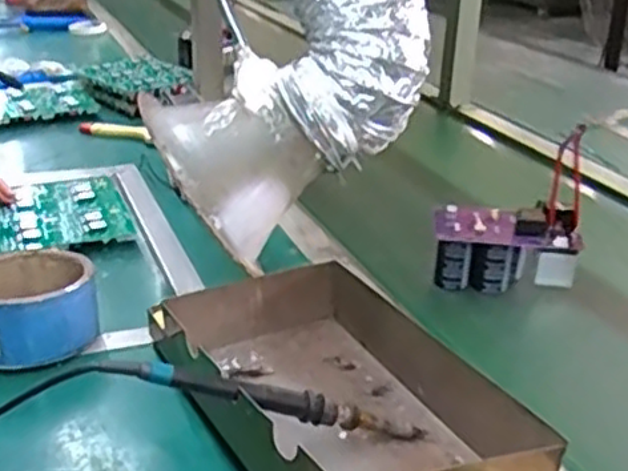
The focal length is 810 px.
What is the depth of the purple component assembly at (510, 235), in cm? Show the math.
Edges: (572, 131), (571, 286)
True size: about 15.3 cm
Size in the image = sqrt((572 - 571)^2 + (286 - 131)^2) = 155 px
Distance = focal length * true size / size in the image = 810 * 15.3 / 155 = 80.0 cm
